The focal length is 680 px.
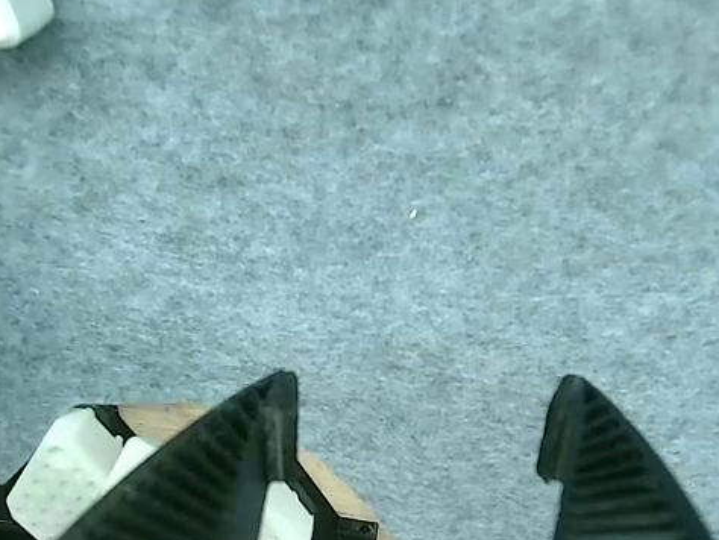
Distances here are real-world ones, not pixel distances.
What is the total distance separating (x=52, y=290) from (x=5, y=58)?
0.07 meters

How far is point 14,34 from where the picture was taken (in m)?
0.14

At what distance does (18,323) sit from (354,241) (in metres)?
0.11

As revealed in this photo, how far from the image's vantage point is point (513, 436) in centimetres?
21.3

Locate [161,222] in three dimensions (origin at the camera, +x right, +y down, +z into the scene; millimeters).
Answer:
(-53, -13, 184)

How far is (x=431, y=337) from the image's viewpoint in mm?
195

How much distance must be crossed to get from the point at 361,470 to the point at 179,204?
0.362 feet

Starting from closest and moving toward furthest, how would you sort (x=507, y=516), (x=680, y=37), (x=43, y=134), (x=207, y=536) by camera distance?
(x=207, y=536)
(x=680, y=37)
(x=43, y=134)
(x=507, y=516)

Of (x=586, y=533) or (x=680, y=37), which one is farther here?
(x=680, y=37)

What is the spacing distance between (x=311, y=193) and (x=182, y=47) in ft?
0.15

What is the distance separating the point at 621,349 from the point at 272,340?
0.10m

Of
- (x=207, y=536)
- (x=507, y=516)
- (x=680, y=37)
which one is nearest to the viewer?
(x=207, y=536)

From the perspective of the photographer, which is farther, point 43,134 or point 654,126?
point 43,134

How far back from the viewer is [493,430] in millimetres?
212

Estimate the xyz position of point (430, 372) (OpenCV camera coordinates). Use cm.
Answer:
(2.1, 3.0, 20.2)

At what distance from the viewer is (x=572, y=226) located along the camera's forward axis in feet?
0.56

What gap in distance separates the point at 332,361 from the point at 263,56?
0.09m

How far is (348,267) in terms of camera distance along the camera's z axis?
0.18 meters

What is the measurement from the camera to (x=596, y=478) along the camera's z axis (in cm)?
9.7

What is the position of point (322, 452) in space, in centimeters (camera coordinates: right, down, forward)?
(-1.2, 6.1, 22.9)

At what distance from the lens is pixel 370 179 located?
6.66 inches

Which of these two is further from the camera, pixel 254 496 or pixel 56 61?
pixel 56 61

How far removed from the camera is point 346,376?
20.8 cm
